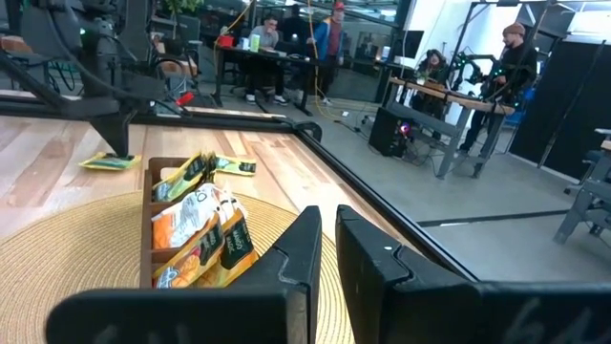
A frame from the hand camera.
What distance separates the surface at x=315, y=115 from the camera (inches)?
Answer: 178.9 in
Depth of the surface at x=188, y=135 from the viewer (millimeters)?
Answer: 661 mm
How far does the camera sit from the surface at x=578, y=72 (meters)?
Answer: 3.744 m
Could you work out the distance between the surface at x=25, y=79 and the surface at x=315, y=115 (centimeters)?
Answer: 408.4 cm
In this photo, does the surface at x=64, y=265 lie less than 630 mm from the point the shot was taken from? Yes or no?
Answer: Yes
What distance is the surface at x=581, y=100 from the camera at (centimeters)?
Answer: 371.6 cm
